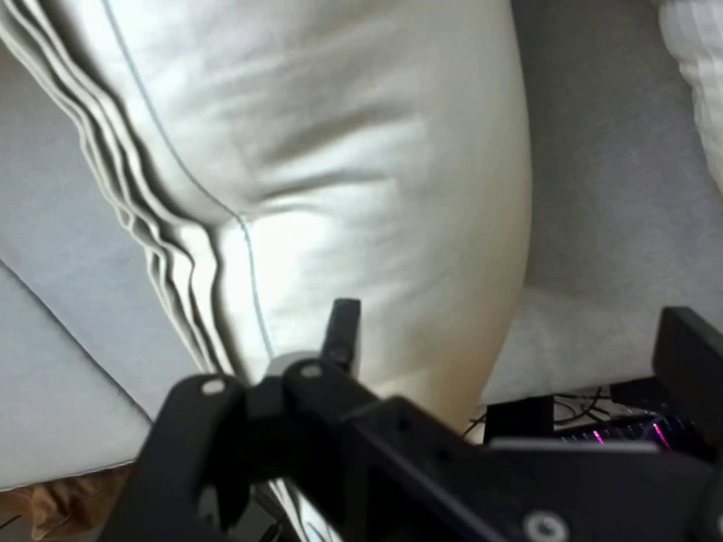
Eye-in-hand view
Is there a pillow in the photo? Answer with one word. Yes
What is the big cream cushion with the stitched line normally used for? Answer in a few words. Resting or leaning on
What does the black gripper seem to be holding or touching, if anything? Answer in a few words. The cream pleated pillow
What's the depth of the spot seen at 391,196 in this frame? 17.8 cm
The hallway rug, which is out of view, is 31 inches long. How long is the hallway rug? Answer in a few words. 31 inches
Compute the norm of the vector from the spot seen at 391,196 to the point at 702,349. 9.8 cm
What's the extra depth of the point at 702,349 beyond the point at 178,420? 3.0 cm
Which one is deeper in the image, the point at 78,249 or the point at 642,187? the point at 78,249
